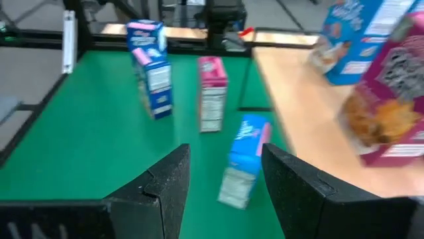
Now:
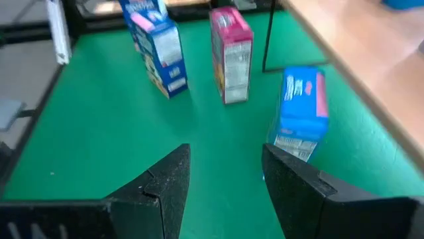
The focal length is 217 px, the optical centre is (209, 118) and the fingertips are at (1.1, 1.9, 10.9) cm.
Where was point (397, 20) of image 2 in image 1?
[329, 90]
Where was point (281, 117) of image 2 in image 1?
[232, 152]
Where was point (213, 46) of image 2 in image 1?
[198, 82]
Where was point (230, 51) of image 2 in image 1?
[207, 91]
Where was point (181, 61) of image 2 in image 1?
[169, 90]
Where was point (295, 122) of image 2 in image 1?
[240, 157]
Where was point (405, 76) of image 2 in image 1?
[321, 137]
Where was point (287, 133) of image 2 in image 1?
[234, 165]
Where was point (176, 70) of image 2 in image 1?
[163, 98]
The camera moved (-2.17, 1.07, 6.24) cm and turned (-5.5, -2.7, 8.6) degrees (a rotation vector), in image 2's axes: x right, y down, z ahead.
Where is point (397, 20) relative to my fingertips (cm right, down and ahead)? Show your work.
In image 1: (329, 90)
Lens distortion: small
Without the rotation = (329, 90) rotated by (5.5, 2.7, -8.6) degrees = (338, 48)
Parallax in x = 338 - 397 = -59 px
Pixels from centre = 338 - 209 = 129 px
Depth = (focal length * move right - pixels from centre * move ahead) / parallax = (217 * (-2.17) - 129 * 6.24) / (-59) = (-470.89 - 804.96) / (-59) = -1275.85 / (-59) = 21.6 cm
Right of the camera: about 19.0 cm
Down from the camera: about -9.9 cm
From the fingertips = (right, down, depth) - fingertips = (19.0, -9.9, 21.6) - (1.1, 1.9, 10.9) = (17.9, -11.8, 10.7) cm
Would closing now pinch that exact spot? no
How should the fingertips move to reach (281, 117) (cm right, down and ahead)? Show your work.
In image 1: (232, 152)
Lens distortion: small
Without the rotation = (232, 152) rotated by (5.5, 2.7, -8.6) degrees = (245, 127)
Parallax in x = 245 - 281 = -36 px
Pixels from centre = 245 - 209 = 36 px
Depth = (focal length * move right - pixels from centre * move ahead) / parallax = (217 * (-2.17) - 36 * 6.24) / (-36) = (-470.89 - 224.64) / (-36) = -695.53 / (-36) = 19.3 cm
Right of the camera = (x - centre x) * depth / focal length = (281 - 209) * 19.3 / 217 = 6.4 cm
Down from the camera = (y - centre y) * depth / focal length = (117 - 118) * 19.3 / 217 = -0.1 cm
From the fingertips = (right, down, depth) - fingertips = (6.4, -0.1, 19.3) - (1.1, 1.9, 10.9) = (5.3, -2.0, 8.4) cm
Would closing now pinch that exact spot? no
